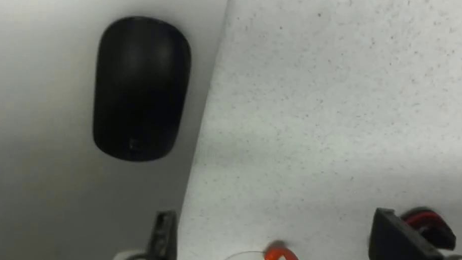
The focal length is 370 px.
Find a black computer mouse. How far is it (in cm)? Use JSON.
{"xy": [144, 49], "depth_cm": 23.6}
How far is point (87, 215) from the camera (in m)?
0.359
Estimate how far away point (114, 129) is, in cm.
27.3
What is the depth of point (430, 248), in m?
0.127
